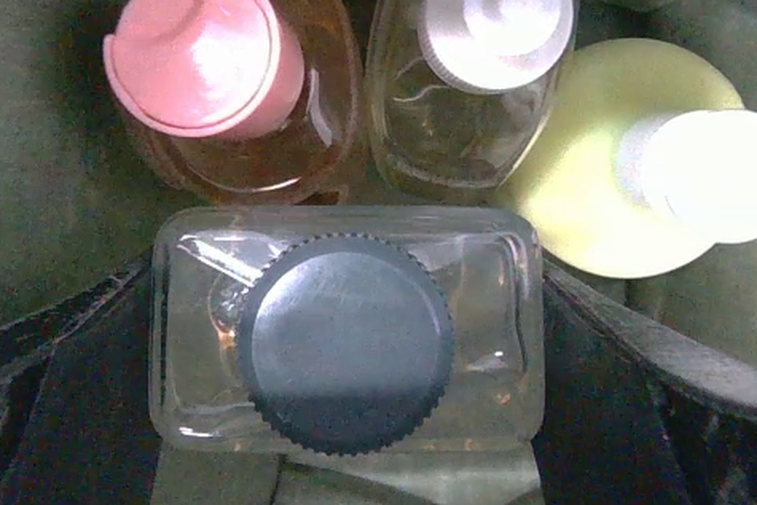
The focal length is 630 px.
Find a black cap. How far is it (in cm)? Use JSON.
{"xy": [346, 332], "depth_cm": 9.2}
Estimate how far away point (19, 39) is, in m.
0.11
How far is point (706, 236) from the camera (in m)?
0.15
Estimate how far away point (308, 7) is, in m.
0.14
